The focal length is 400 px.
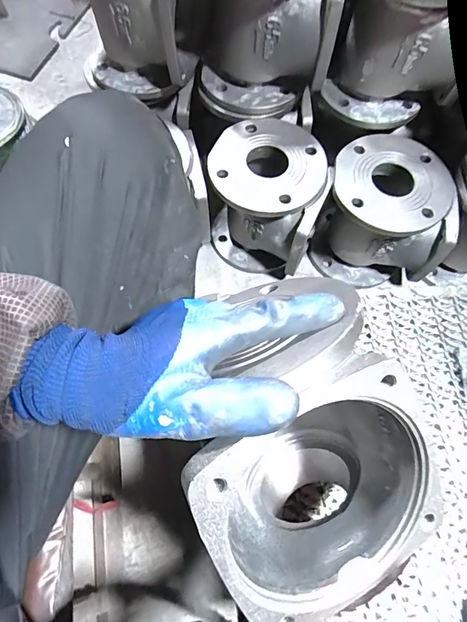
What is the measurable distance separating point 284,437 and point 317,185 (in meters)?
0.371

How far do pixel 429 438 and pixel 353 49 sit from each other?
0.543 metres

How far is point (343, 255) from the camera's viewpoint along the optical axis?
71.0cm

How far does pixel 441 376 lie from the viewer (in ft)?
1.618

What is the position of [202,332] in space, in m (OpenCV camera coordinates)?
(-0.018, 0.012, 0.231)

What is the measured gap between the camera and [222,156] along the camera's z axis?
607mm

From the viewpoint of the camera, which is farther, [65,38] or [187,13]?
[65,38]

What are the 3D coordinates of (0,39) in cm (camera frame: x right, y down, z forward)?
(-55.0, -64.3, 93.8)

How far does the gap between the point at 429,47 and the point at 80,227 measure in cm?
52.2

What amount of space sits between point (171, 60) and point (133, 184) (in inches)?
15.21

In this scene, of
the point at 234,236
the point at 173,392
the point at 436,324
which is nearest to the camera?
the point at 173,392

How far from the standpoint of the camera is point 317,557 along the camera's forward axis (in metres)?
0.290

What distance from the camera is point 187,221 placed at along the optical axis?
0.333 metres

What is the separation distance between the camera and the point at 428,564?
42.2cm

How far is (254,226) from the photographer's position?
0.653 metres

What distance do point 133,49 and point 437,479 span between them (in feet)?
2.288

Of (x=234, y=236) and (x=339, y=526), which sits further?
(x=234, y=236)

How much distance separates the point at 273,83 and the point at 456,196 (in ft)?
1.073

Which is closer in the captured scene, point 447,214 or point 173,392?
point 173,392

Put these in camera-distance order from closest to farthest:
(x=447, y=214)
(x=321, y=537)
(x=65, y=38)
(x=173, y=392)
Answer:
(x=173, y=392) < (x=321, y=537) < (x=447, y=214) < (x=65, y=38)

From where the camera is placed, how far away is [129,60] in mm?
608

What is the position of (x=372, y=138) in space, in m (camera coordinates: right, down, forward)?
(0.218, -0.271, 0.629)

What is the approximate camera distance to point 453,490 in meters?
0.449
